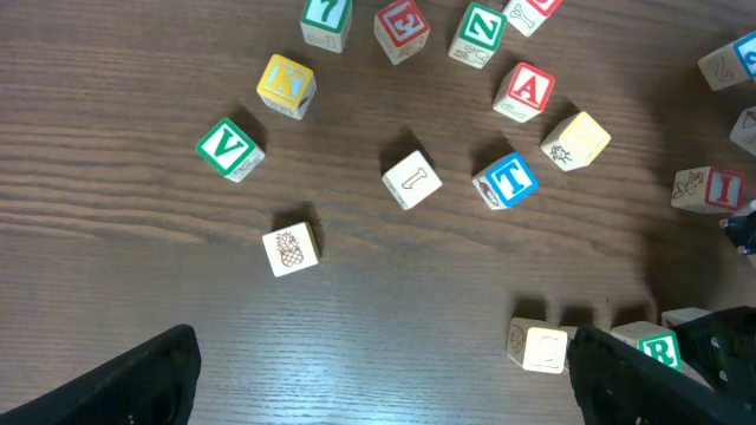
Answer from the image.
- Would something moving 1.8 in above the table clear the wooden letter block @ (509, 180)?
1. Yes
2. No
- 1. Yes
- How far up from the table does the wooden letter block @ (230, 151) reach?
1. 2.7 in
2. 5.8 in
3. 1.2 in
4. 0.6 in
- 3. 1.2 in
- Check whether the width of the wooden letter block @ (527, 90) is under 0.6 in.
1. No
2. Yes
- 1. No
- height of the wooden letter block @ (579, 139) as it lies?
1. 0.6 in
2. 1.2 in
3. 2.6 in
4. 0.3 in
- 2. 1.2 in
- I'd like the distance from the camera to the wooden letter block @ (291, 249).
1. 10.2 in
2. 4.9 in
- 1. 10.2 in
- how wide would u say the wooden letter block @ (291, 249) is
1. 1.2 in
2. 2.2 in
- 1. 1.2 in
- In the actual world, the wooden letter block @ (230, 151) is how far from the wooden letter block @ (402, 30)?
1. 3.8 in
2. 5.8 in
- 2. 5.8 in
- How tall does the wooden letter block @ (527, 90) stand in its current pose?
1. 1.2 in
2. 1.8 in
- 1. 1.2 in
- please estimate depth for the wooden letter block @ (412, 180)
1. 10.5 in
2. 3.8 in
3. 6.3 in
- 1. 10.5 in
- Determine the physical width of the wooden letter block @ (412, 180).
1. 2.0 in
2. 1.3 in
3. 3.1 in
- 2. 1.3 in
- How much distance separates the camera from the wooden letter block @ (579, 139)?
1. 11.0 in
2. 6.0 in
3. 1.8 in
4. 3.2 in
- 1. 11.0 in
